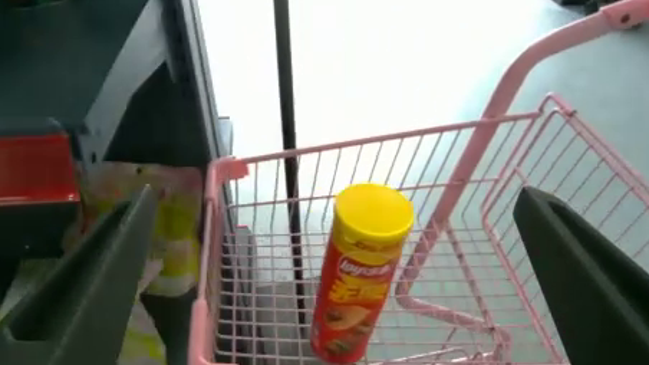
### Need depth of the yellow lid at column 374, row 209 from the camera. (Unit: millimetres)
410 mm.

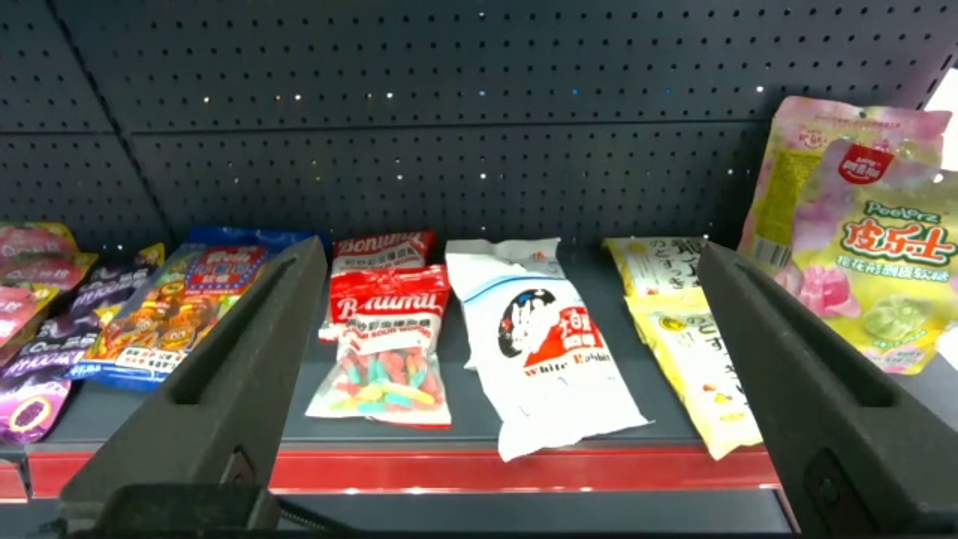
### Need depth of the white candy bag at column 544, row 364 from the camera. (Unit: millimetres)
455 mm.

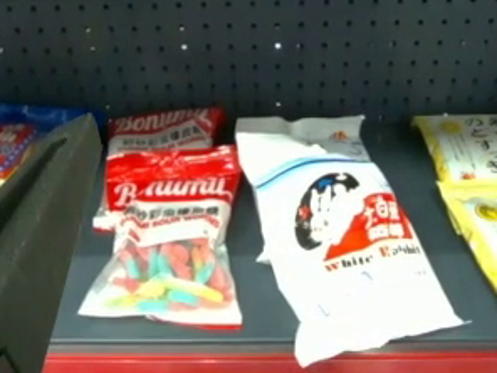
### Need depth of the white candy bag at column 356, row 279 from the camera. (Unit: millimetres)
439 mm.

